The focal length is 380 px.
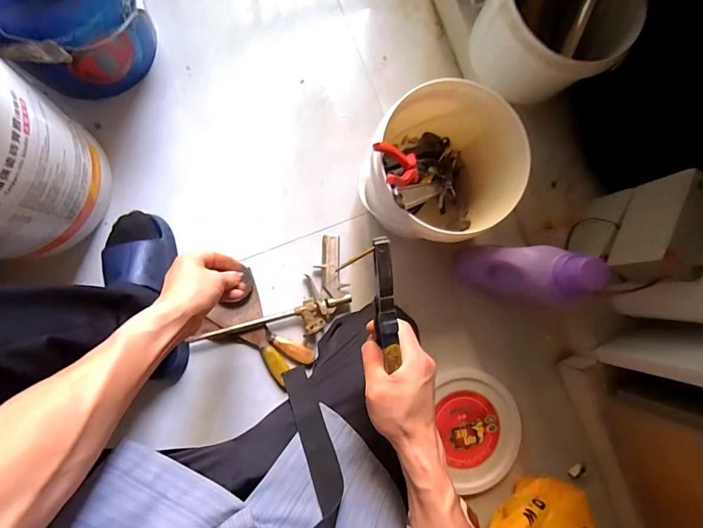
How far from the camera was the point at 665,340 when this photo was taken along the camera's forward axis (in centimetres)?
83.9

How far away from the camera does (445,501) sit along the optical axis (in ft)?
1.127

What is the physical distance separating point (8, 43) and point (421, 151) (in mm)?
598

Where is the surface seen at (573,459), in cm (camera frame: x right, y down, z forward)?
(44.1, 38.7, 74.8)

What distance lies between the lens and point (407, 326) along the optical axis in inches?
15.97

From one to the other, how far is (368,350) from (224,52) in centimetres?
64.8

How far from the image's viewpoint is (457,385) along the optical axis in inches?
29.07

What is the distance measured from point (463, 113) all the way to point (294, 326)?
18.58 inches

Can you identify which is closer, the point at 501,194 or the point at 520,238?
the point at 501,194

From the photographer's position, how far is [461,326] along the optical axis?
2.347 feet

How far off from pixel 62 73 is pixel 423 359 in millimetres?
700

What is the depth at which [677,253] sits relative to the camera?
49.6 cm

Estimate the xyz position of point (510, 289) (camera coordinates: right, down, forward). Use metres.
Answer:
(0.262, 0.041, 0.622)

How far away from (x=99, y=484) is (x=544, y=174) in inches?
30.42

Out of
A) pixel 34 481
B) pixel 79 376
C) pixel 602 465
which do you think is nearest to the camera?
pixel 34 481

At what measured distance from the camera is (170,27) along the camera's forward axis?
70.6 centimetres

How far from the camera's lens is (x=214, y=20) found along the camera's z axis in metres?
0.728

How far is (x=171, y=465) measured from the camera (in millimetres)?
361

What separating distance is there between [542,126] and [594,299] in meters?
0.325

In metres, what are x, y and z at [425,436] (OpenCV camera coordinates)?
(0.071, 0.167, 0.364)

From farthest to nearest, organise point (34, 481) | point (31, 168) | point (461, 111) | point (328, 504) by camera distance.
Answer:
point (461, 111), point (31, 168), point (328, 504), point (34, 481)

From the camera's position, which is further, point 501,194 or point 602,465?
point 602,465
